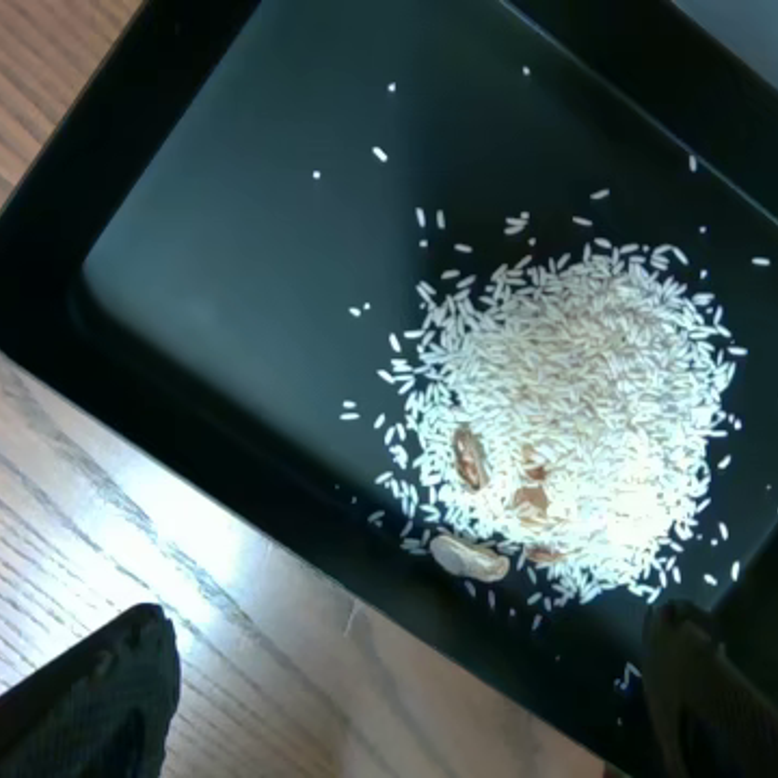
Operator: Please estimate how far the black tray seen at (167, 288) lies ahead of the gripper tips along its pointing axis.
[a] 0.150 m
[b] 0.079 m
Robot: a
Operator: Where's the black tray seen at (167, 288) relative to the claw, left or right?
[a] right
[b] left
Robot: b
